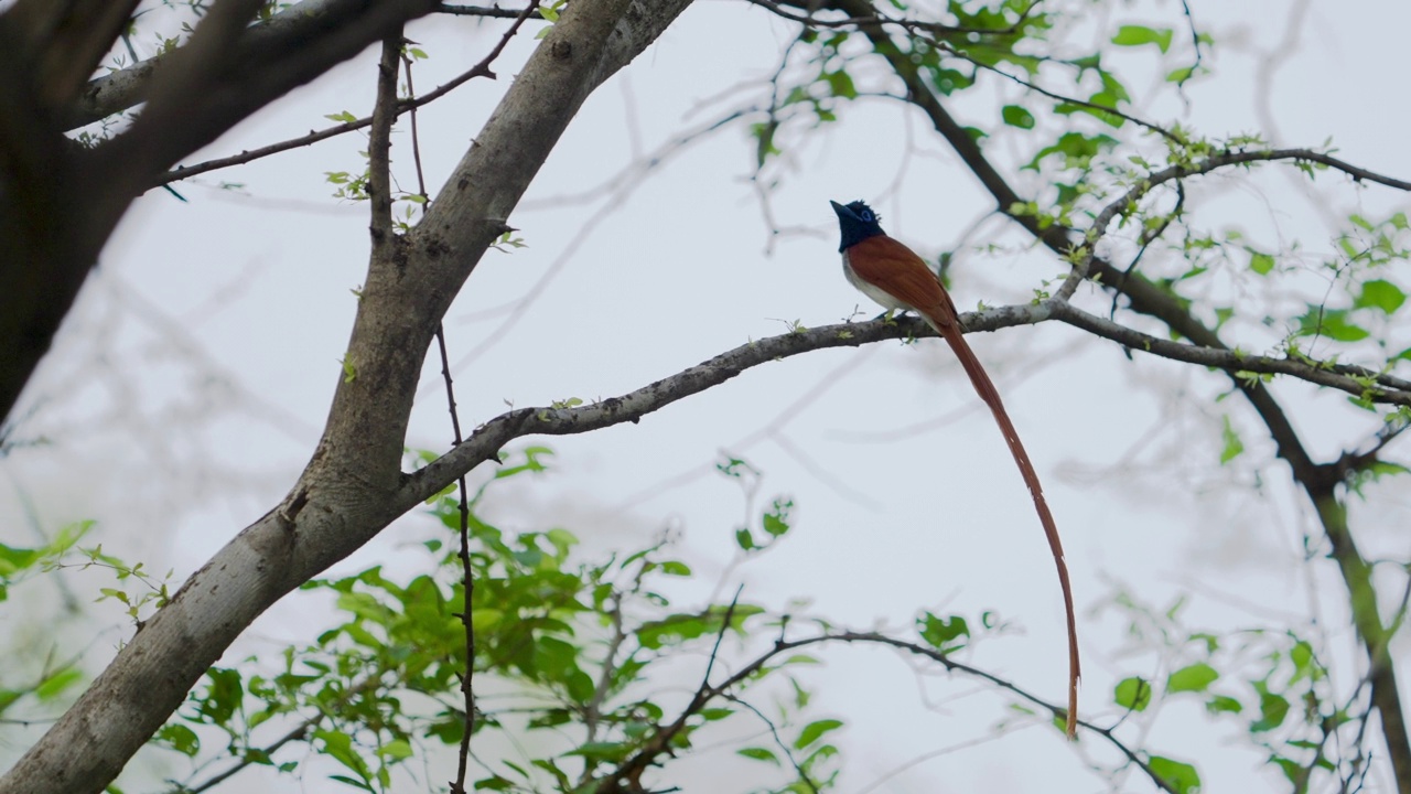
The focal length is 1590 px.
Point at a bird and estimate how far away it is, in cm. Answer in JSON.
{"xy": [936, 307], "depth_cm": 92.1}
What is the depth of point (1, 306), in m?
0.468
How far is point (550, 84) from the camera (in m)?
0.646
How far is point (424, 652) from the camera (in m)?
0.858
